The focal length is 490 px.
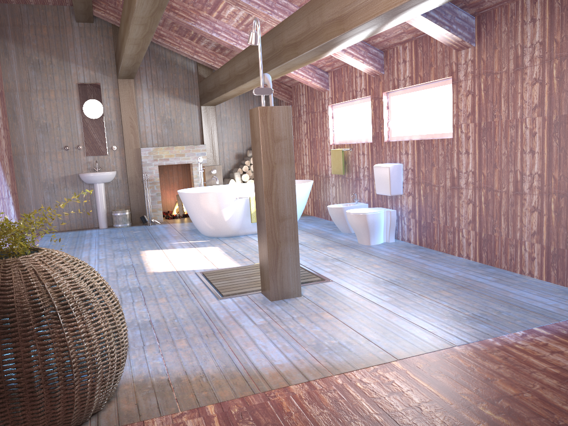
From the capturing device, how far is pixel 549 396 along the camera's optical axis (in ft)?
7.22

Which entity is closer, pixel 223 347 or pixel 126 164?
pixel 223 347

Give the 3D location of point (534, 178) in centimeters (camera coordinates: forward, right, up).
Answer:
(389, 199, 27)

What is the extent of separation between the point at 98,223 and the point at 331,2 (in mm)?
6133

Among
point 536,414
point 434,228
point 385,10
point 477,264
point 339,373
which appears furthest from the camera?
point 434,228

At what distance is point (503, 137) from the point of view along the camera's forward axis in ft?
13.6

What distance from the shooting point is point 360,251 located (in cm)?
535

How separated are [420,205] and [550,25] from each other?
2230 millimetres

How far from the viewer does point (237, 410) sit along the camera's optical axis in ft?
7.35

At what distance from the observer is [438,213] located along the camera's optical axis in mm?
5087

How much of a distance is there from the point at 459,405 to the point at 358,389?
1.51 feet

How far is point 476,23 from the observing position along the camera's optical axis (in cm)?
432

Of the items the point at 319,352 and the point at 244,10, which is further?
the point at 244,10

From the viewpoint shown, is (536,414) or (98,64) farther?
(98,64)

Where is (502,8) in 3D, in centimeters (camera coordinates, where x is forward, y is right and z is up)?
(403, 179, 168)

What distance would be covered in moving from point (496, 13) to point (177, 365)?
371cm

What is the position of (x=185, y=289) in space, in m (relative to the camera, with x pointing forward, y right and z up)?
(4.28, -0.86, -0.66)

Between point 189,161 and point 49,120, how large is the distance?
2.34 meters

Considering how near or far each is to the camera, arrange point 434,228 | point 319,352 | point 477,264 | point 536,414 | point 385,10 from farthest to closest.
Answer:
point 434,228 → point 477,264 → point 385,10 → point 319,352 → point 536,414

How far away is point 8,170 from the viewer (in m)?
7.43

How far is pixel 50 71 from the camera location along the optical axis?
26.1ft

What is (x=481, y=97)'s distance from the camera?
171 inches

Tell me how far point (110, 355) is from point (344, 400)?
1.09 m
